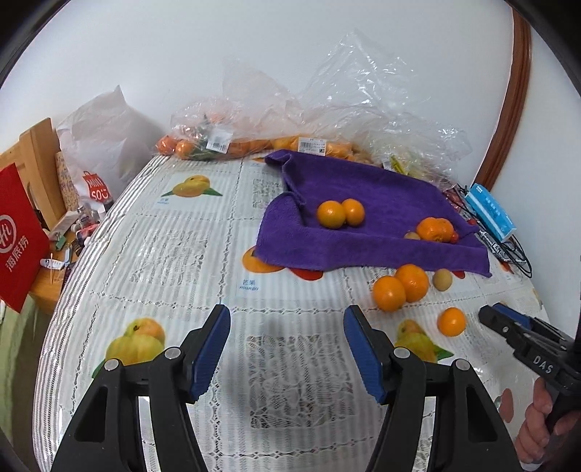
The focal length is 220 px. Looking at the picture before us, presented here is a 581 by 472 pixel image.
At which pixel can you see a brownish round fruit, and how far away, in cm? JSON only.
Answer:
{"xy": [442, 279], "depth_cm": 22.4}

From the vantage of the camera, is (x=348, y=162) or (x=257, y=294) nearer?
(x=257, y=294)

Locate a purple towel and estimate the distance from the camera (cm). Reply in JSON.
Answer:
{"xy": [378, 203], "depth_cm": 34.0}

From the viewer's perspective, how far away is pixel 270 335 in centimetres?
16.9

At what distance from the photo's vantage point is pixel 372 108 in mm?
238

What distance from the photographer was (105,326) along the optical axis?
137 mm

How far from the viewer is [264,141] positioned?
39.7cm

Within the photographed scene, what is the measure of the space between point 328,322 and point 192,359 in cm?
13.7

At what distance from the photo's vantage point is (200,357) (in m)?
0.072

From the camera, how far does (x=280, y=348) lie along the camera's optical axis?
16.1cm

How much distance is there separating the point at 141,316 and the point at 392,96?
48.6cm

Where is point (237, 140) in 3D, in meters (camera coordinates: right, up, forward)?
(-0.084, 0.188, 0.335)

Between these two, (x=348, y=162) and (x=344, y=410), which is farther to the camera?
(x=348, y=162)

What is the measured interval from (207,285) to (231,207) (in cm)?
12.1

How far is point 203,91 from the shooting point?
38.8 centimetres

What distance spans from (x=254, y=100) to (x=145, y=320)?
32.4 centimetres

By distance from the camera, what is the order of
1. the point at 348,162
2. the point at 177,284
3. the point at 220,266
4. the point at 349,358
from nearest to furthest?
1. the point at 349,358
2. the point at 177,284
3. the point at 220,266
4. the point at 348,162

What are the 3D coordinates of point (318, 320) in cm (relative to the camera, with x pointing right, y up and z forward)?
(2.7, -5.9, 18.5)

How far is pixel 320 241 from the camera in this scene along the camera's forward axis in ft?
0.681

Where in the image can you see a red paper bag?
[18,235]
